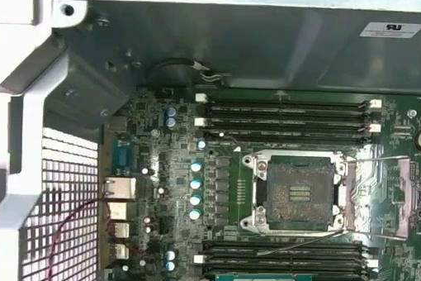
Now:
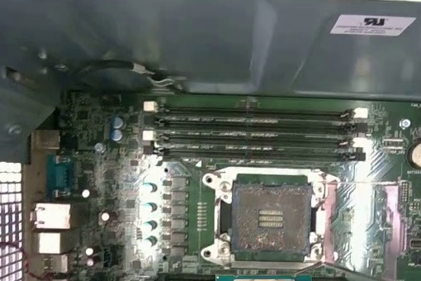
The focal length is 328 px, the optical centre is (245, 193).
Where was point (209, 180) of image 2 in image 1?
[247, 161]
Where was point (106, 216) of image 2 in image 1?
[161, 190]
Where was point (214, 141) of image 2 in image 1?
[251, 128]
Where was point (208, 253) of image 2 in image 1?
[246, 223]
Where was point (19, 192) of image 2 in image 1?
[96, 167]
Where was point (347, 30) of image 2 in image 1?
[373, 34]
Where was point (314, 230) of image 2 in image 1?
[336, 203]
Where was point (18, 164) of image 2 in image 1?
[96, 144]
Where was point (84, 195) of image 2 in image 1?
[144, 172]
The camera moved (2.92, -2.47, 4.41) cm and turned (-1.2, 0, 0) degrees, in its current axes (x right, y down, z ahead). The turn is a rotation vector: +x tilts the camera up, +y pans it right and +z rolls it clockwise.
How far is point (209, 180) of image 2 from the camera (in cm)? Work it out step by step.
Same point in image 1: (247, 161)
Lens distortion: small
With the camera's turn undone = (247, 161) rotated by (1.2, 0, 0) degrees = (247, 154)
Shift in x = 247 - 209 = 38 px
Pixels from centre = 247 - 245 = 2 px
Depth = (focal length * move right - pixels from centre * move ahead) / shift = (328 * 2.92 - 2 * 4.41) / 38 = (957.76 - 8.82) / 38 = 948.94 / 38 = 25.0 cm
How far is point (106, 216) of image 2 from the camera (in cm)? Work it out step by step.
Same point in image 1: (161, 190)
Lens distortion: small
With the camera's turn undone = (161, 190) rotated by (1.2, 0, 0) degrees = (161, 183)
Shift in x = 161 - 106 = 55 px
Pixels from centre = 161 - 245 = -84 px
Depth = (focal length * move right - pixels from centre * move ahead) / shift = (328 * 2.92 - (-84) * 4.41) / 55 = (957.76 - (-370.44)) / 55 = 1328.2 / 55 = 24.1 cm
